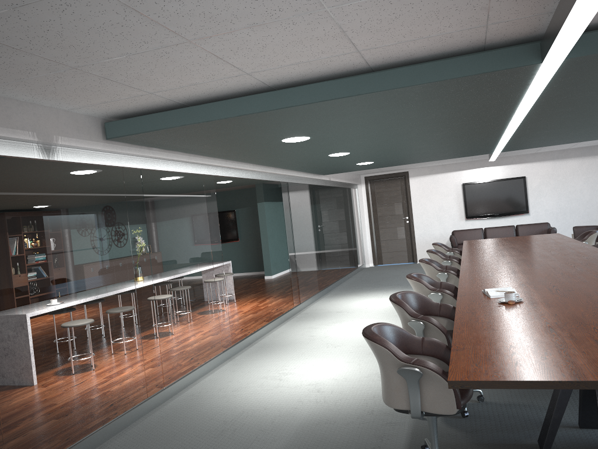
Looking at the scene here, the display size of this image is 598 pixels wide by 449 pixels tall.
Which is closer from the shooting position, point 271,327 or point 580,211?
point 271,327

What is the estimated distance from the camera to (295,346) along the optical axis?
549cm

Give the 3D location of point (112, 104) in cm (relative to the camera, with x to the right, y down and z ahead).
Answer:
(-118, -76, 328)

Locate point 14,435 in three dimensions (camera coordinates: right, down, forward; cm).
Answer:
(-156, 115, 283)

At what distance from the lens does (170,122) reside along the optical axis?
11.3 feet

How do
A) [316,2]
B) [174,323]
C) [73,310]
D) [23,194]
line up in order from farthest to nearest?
1. [174,323]
2. [73,310]
3. [23,194]
4. [316,2]

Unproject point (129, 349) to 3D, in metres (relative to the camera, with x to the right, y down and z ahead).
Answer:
(-1.25, 0.93, 3.83)

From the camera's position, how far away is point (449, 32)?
2568mm

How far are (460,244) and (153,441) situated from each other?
8780 mm

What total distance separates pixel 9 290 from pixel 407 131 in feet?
11.3

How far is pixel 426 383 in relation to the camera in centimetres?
238

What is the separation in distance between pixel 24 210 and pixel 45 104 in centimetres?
65

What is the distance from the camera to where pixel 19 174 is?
3.03m

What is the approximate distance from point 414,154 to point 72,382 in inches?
200

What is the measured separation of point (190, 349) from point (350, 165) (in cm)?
394

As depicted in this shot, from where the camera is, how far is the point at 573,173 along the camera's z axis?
10947mm

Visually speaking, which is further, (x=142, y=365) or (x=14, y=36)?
(x=142, y=365)

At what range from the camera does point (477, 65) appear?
111 inches

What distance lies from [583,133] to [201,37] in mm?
5879

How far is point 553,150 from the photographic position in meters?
11.0

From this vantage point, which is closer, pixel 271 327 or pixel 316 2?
pixel 316 2

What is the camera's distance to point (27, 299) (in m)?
3.00

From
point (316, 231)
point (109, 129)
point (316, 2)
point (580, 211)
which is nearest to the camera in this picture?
point (316, 2)
